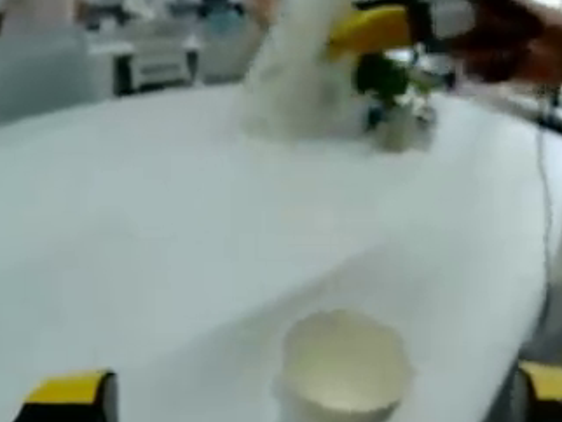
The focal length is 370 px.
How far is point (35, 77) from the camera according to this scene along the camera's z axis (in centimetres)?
89.6

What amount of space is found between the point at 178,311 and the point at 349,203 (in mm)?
329

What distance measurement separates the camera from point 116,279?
37.1 cm

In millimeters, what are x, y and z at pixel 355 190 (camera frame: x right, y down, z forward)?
(125, -34, 617)

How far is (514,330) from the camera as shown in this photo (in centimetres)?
34.0

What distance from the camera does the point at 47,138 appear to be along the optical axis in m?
0.743

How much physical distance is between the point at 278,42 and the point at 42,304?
0.336m

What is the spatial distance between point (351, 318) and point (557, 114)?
328.1 cm

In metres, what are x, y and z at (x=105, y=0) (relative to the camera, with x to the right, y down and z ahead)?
(-2.374, -2.774, 3.964)

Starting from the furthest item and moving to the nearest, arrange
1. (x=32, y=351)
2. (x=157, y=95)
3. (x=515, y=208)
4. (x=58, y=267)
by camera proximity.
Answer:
1. (x=157, y=95)
2. (x=515, y=208)
3. (x=58, y=267)
4. (x=32, y=351)

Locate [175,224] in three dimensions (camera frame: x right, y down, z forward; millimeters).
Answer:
(-140, 17, 480)

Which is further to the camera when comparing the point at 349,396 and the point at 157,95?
the point at 157,95

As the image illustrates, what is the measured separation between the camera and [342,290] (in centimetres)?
39.1

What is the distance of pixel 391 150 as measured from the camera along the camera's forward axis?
82.5 cm

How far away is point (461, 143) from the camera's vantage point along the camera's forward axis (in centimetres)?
97.8

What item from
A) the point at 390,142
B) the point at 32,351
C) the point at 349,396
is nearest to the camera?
the point at 349,396

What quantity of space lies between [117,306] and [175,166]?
350 millimetres

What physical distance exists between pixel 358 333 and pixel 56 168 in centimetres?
63.1

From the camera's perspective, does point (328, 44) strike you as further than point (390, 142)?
No

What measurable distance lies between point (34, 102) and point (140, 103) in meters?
0.351

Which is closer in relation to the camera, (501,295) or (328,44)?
(328,44)

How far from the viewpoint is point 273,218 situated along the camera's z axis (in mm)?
512

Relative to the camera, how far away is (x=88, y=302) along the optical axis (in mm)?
335
